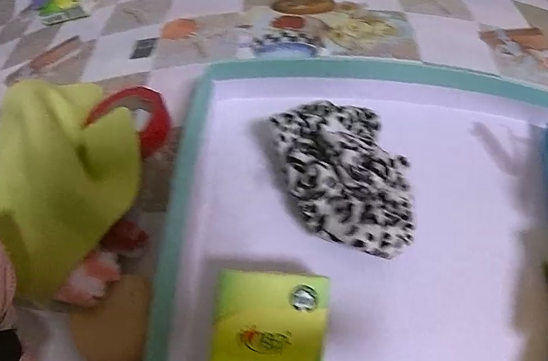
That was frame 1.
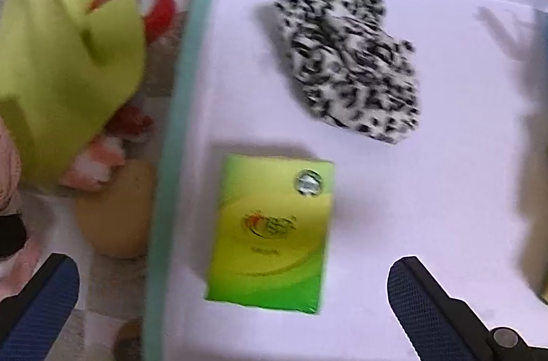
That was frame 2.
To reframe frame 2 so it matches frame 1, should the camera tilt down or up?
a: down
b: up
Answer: b
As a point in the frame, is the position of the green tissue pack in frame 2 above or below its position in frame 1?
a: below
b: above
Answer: b
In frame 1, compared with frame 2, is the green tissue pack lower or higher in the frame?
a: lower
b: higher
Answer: a
